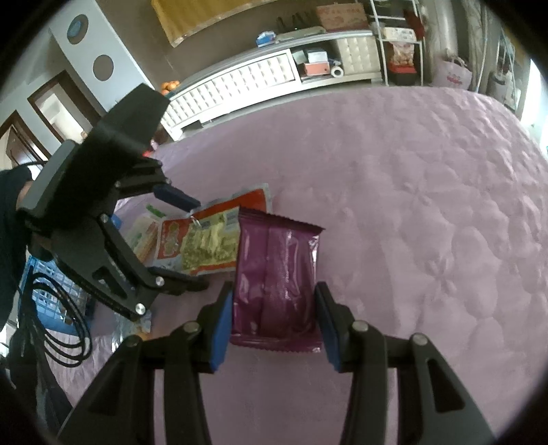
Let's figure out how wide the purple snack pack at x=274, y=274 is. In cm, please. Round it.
Approx. 4cm.
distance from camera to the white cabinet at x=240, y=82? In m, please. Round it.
Approx. 1.10m.
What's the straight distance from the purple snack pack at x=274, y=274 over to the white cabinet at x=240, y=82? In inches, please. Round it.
Approx. 56in.
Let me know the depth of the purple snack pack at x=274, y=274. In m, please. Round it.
Approx. 0.11m.
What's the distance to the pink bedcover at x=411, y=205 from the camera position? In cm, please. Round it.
Approx. 14cm.
